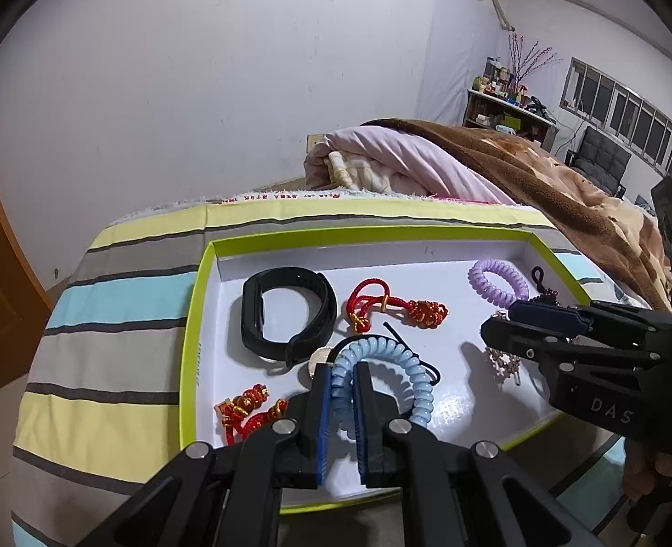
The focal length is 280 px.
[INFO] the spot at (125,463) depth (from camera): 8.6 centimetres
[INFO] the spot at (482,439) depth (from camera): 11.4 centimetres
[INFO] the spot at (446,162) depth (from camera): 45.6 centimetres
